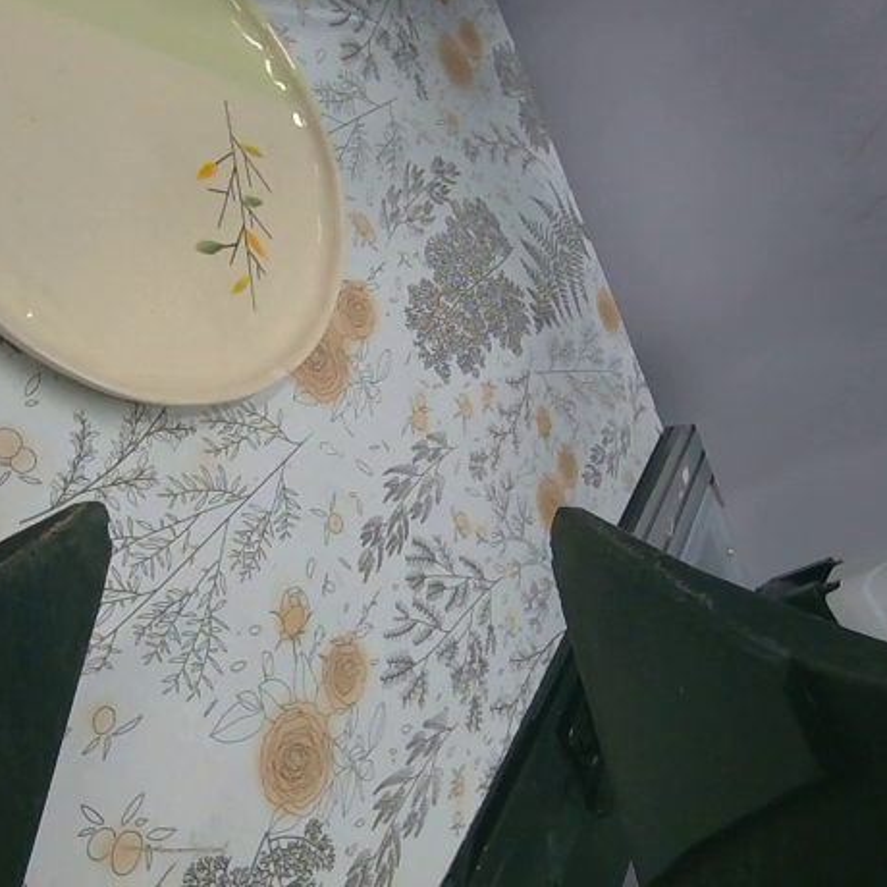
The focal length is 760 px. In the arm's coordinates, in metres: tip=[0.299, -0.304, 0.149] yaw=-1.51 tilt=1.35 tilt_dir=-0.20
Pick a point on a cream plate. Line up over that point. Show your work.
Cream plate: pixel (91, 135)
Going straight down, the gripper lands at: (23, 587)
Offset right in the image: about -0.005 m (measured in the arm's xy plane; from this camera angle, the point appears right of the landing spot)
Offset up in the image: about 0.161 m
Image right, in the arm's axes = (cos(yaw), sin(yaw)) = (cos(-1.51), sin(-1.51)) = (0.061, -0.998)
Image up, in the arm's axes = (-sin(yaw), cos(yaw)) = (0.998, 0.061)
Move = offset right * image right + offset up * image up = -0.005 * (0.061, -0.998) + 0.161 * (0.998, 0.061) = (0.160, 0.015) m
Goal = tip + move = (0.299, -0.304) + (0.160, 0.015) = (0.459, -0.289) m
Distance to move = sqrt(0.160^2 + 0.015^2) = 0.161 m
Lined up before moving (within 0.02 m)? 0.161 >= 0.02, so no
